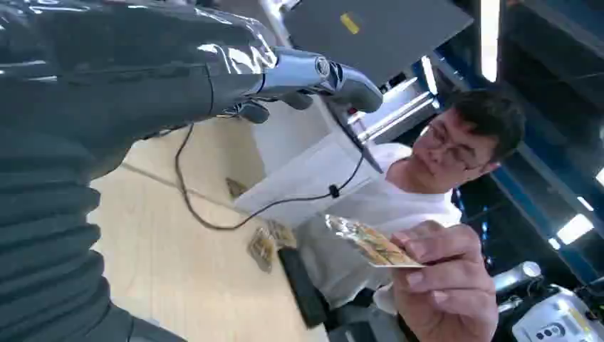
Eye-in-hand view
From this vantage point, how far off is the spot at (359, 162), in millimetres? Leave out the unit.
570
